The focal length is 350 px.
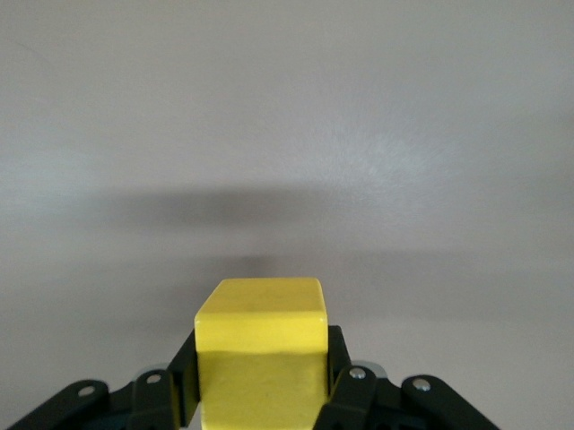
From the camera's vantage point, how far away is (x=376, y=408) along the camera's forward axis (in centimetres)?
10.3

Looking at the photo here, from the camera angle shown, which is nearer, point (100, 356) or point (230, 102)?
point (230, 102)

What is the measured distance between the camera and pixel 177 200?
0.258m

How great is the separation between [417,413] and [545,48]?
263 mm

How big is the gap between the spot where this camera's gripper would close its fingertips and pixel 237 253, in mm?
105

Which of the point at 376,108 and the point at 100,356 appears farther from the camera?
the point at 100,356

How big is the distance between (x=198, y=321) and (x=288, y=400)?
0.046m

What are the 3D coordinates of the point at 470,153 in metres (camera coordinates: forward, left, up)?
(0.246, -0.129, 0.045)

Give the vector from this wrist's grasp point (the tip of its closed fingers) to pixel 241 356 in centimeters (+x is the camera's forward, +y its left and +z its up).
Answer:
(-3.1, 0.7, 0.6)

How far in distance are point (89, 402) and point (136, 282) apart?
176 mm

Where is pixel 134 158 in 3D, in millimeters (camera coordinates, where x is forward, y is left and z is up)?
(257, 115, 43)

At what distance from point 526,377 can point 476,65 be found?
9.17 inches

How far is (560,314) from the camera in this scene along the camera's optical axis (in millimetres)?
254

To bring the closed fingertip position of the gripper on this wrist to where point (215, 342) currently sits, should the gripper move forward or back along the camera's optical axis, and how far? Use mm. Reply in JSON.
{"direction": "back", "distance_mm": 31}

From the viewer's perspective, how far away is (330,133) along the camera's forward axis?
0.249 meters

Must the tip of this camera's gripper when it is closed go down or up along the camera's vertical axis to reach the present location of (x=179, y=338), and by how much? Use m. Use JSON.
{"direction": "down", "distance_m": 0.035}

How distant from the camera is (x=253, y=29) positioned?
0.245 metres

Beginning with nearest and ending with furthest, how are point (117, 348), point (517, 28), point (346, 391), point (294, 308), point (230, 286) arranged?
point (346, 391) → point (294, 308) → point (230, 286) → point (517, 28) → point (117, 348)

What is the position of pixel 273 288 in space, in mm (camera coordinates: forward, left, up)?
(169, 8, -35)

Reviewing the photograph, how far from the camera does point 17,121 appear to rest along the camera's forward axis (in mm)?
258

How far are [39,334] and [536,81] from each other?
41.7cm

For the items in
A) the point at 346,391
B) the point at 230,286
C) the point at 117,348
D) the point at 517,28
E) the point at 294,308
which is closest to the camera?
the point at 346,391

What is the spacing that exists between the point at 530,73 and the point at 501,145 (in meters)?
0.053

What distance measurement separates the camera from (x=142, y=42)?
249 millimetres

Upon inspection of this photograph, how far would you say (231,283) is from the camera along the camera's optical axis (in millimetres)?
176

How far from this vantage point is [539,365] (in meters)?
0.258

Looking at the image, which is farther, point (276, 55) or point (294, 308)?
point (276, 55)
